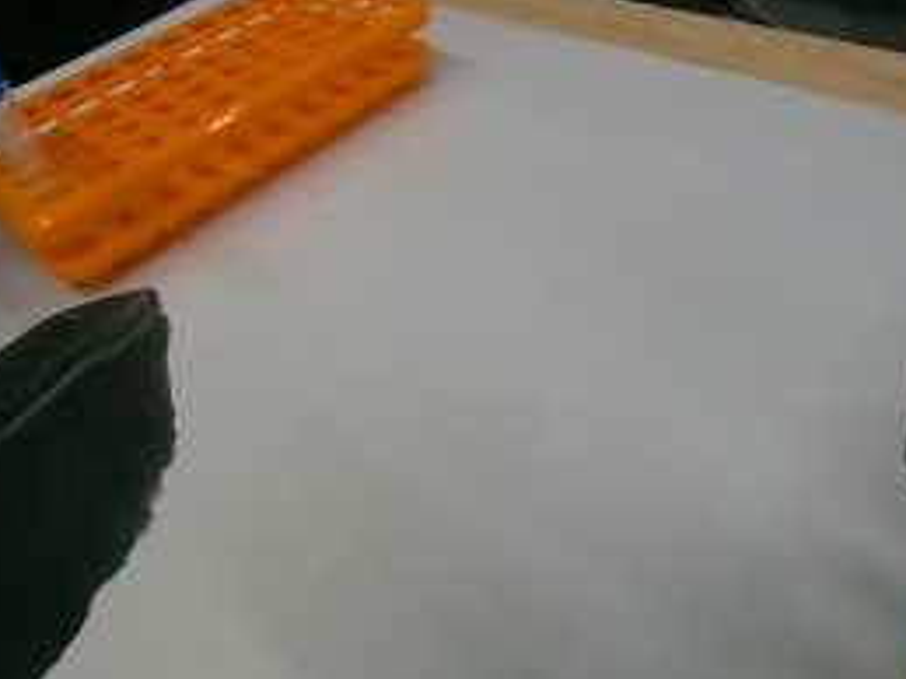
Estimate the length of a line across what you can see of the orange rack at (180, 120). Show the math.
Real span ≈ 24.0 cm
Edges: (0, 221), (422, 0)
Span in pixels = sqrt((422 - 0)^2 + (221 - 0)^2) = 476 px
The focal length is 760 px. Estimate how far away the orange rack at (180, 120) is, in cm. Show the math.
Distance = focal length * real span / span in pixels = 760 * 24.0 / 476 = 38.3 cm
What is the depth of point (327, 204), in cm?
37.7
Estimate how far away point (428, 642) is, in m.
0.21
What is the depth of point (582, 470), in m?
0.25
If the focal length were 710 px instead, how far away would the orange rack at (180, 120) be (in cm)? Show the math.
Distance = focal length * real span / span in pixels = 710 * 24.0 / 476 = 35.8 cm
